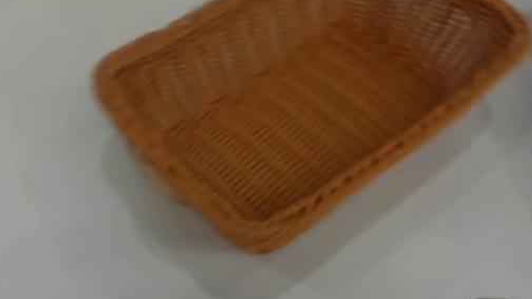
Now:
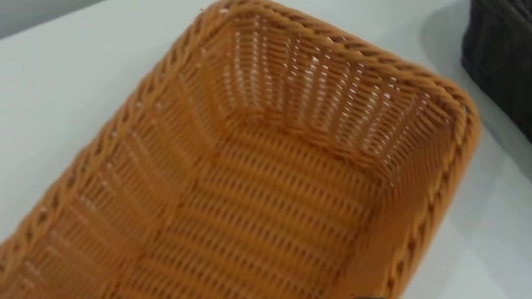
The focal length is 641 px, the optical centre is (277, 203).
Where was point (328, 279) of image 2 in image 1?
[378, 150]
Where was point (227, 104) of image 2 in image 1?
[336, 11]
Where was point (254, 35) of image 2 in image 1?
out of view
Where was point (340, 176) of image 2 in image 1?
[411, 86]
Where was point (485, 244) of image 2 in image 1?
[516, 166]
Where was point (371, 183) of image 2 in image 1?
[435, 96]
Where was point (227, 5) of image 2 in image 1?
out of view
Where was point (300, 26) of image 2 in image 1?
out of view
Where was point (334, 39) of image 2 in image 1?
out of view
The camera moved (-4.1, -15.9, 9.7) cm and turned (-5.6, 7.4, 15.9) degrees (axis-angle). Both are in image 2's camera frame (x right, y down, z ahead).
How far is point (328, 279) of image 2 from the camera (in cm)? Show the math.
Same point in image 1: (378, 150)
Lens distortion: small
Corrected for the turn = (378, 150) rotated by (5.6, -7.4, -15.9) degrees = (269, 73)
Disparity in y = 73 - 279 = -206 px
Pixels from centre = 73 - 203 = -130 px
Depth = (focal length * move down - pixels from centre * move ahead) / disparity = (641 * (-15.9) - (-130) * 9.7) / (-206) = (-10191.9 - (-1261)) / (-206) = -8930.9 / (-206) = 43.4 cm
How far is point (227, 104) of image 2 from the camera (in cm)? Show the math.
Same point in image 1: (336, 11)
Lens distortion: small
Corrected for the turn = (336, 11) rotated by (5.6, -7.4, -15.9) degrees = (189, -57)
Disparity in y = -57 - 104 = -161 px
Pixels from centre = -57 - 203 = -260 px
Depth = (focal length * move down - pixels from centre * move ahead) / disparity = (641 * (-15.9) - (-260) * 9.7) / (-161) = (-10191.9 - (-2522)) / (-161) = -7669.9 / (-161) = 47.6 cm
